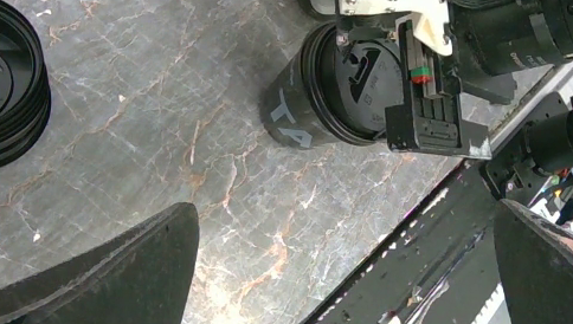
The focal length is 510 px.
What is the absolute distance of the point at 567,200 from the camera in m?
0.586

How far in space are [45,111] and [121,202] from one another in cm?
7.8

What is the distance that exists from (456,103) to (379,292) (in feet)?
0.767

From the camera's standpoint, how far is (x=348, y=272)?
16.93 inches

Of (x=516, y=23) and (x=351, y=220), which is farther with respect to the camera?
(x=351, y=220)

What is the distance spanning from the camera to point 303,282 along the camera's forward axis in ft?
1.342

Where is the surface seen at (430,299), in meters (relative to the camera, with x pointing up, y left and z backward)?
(-0.126, -0.131, -0.457)

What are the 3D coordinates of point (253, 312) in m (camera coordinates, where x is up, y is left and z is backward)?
(-0.111, 0.023, -0.385)

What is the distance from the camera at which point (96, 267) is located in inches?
3.91

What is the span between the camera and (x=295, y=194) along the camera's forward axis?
16.68 inches

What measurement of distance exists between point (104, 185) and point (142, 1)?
144 mm

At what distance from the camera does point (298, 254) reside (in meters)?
0.413

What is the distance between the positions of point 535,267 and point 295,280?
310mm

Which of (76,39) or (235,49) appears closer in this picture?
(76,39)

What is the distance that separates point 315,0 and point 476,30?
0.086m

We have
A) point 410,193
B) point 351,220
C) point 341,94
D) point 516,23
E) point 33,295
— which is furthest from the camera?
point 410,193

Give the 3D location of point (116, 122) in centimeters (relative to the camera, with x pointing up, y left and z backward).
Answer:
(2.8, 11.7, -37.2)

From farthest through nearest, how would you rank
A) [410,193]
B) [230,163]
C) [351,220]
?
[410,193]
[351,220]
[230,163]

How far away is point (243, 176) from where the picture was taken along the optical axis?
0.406m

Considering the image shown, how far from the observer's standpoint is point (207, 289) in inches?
14.74

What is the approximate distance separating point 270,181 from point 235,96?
0.243 feet

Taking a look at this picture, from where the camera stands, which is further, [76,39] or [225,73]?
[225,73]

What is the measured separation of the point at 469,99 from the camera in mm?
547
